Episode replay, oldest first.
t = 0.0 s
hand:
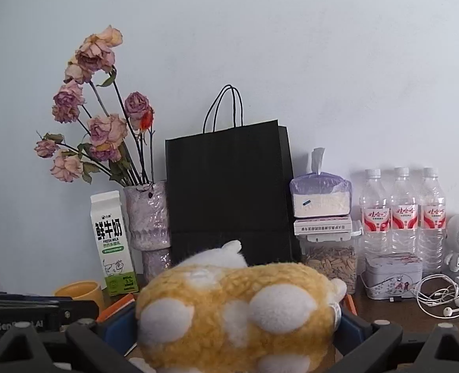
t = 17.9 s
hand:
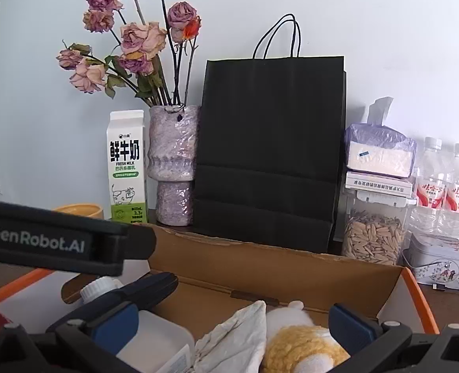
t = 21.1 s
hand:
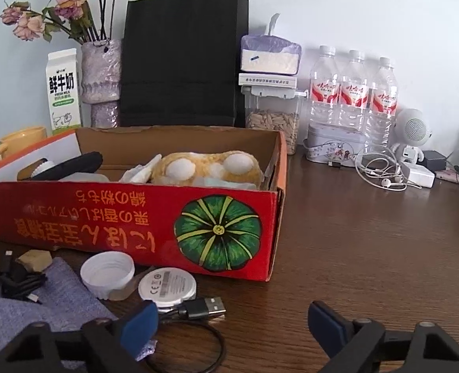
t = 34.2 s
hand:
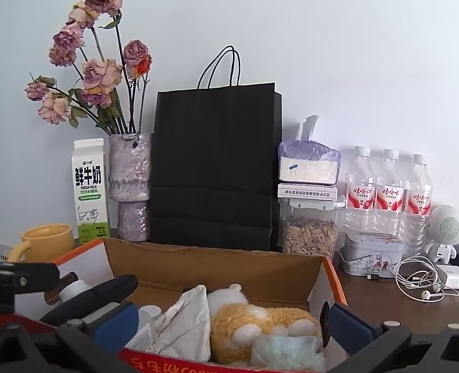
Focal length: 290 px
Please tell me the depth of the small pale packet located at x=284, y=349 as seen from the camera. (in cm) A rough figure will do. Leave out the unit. 18
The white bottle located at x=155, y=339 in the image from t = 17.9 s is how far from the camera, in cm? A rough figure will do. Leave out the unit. 19
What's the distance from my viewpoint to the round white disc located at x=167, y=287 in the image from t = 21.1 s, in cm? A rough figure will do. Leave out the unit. 19
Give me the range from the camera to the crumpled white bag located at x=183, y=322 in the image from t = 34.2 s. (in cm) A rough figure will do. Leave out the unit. 25
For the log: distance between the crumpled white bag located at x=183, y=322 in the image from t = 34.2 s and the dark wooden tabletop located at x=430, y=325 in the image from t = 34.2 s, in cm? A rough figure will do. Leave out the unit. 32
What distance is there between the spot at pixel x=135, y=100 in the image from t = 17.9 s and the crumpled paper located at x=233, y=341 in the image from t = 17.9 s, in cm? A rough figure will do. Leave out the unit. 68
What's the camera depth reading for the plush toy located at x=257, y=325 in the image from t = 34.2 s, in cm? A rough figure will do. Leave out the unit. 22
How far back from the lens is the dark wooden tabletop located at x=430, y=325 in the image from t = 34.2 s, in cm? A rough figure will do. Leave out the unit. 29
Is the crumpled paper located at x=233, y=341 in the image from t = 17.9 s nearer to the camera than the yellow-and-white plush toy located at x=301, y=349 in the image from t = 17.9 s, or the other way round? yellow-and-white plush toy
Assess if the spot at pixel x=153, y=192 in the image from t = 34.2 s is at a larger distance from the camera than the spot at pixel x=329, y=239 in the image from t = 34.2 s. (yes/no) Yes.
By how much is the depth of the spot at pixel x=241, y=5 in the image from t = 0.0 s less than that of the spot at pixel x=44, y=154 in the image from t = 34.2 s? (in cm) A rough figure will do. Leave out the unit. 22
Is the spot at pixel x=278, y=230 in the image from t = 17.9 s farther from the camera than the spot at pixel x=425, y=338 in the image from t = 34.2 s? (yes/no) Yes.
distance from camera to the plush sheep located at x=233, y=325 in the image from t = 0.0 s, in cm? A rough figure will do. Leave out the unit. 10
